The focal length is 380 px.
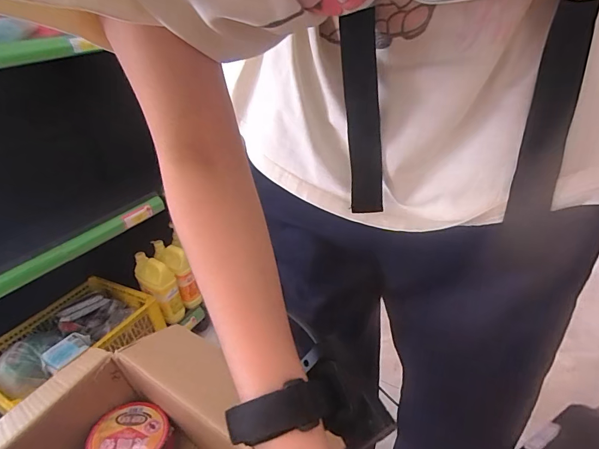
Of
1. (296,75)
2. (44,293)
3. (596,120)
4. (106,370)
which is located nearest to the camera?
(596,120)

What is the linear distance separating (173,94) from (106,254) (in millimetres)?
1098

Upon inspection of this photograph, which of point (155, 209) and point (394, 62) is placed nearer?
point (394, 62)

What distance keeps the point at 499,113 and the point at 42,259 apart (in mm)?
885

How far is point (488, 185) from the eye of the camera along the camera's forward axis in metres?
0.353

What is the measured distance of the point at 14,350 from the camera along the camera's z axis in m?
0.875

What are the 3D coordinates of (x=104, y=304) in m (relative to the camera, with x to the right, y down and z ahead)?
(-0.584, 0.239, 1.079)

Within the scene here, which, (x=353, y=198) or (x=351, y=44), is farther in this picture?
(x=353, y=198)

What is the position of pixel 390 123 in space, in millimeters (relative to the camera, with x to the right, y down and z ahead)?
(83, -94, 363)

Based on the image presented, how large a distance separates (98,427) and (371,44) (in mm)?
524

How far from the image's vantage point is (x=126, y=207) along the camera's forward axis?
3.358ft

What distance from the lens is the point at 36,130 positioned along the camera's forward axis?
0.890m

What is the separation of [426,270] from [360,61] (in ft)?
0.752

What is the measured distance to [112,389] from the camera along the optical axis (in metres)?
0.470

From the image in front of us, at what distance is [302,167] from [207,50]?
0.203 meters

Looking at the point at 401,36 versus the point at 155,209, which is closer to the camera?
the point at 401,36

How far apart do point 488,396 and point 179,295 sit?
0.911 metres

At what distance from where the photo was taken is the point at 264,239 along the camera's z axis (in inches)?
10.90

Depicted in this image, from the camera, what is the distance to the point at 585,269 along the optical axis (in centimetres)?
38.9

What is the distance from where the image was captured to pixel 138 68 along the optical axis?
229 millimetres

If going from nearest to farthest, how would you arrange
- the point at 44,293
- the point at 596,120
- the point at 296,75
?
the point at 596,120, the point at 296,75, the point at 44,293

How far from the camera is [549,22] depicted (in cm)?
30.8

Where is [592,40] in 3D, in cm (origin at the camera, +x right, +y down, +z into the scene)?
(22.0, -13.9, 31.1)
